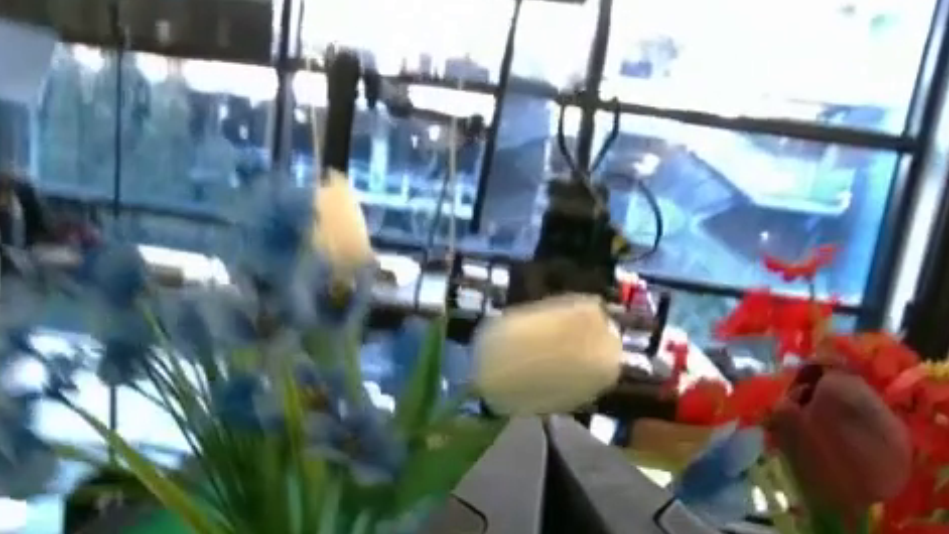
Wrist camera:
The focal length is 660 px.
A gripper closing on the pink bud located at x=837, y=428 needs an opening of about 4 cm.
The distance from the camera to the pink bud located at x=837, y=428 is 18 cm.
